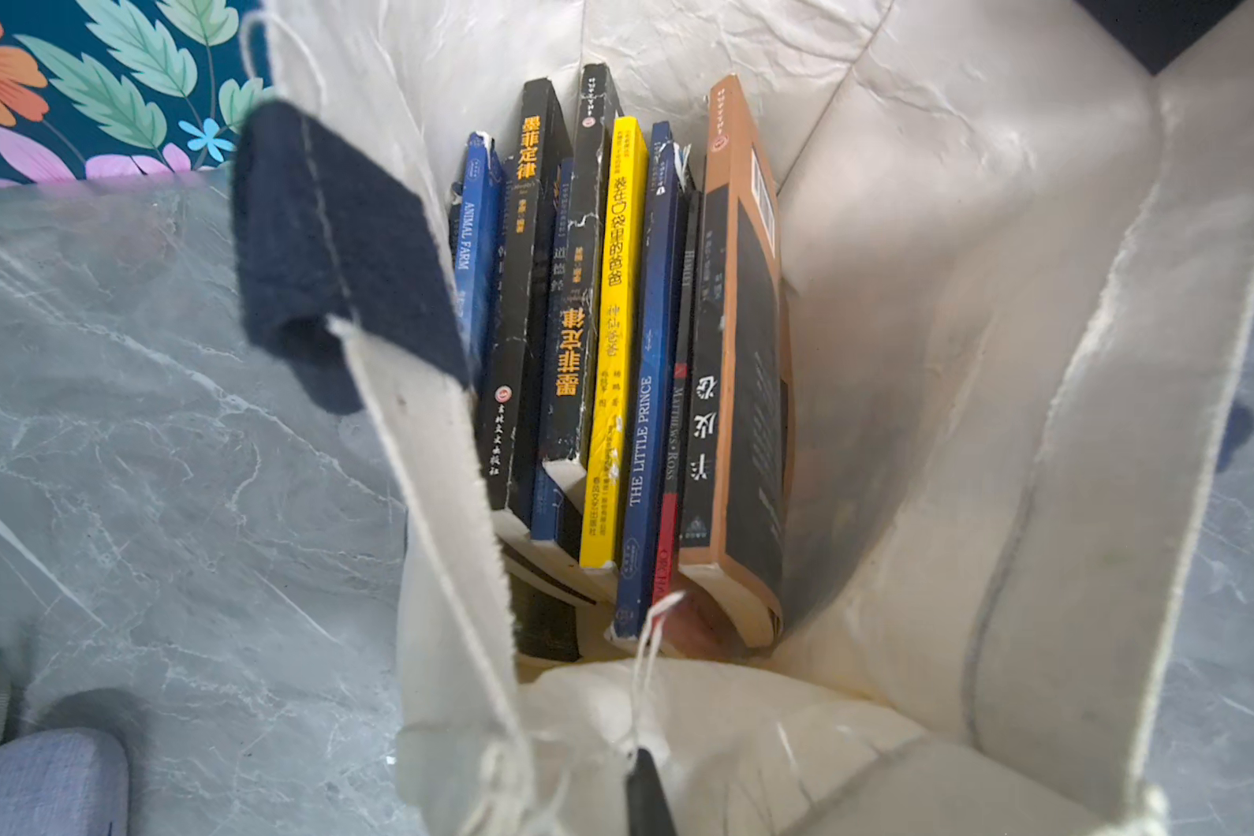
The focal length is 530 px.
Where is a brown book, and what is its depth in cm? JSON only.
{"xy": [742, 352], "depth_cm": 19.8}
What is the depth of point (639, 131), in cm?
22.6
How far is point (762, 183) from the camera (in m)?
0.243
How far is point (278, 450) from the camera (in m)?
0.333
